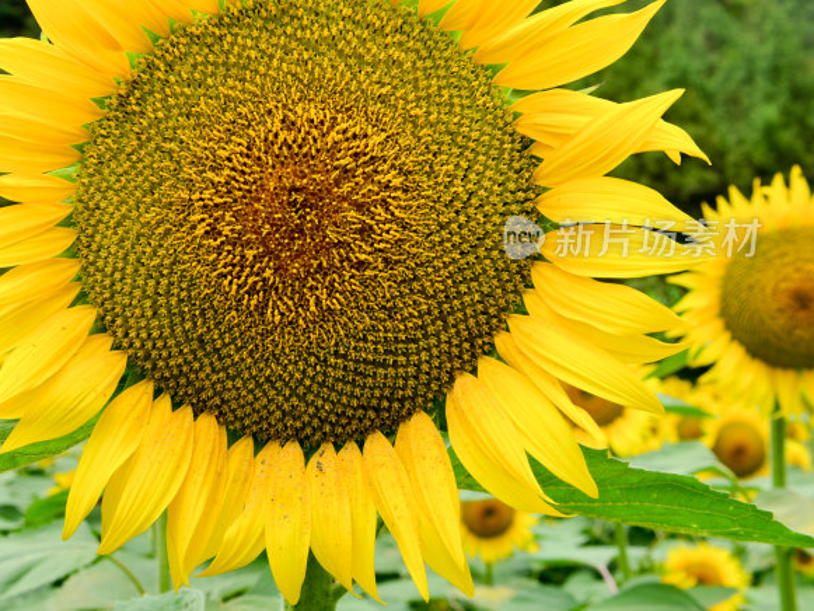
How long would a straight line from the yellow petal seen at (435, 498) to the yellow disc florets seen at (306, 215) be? 112 millimeters
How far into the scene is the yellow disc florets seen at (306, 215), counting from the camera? 441 millimeters
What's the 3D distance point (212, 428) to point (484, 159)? 143 millimeters
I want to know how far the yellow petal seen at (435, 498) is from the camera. 432 millimeters
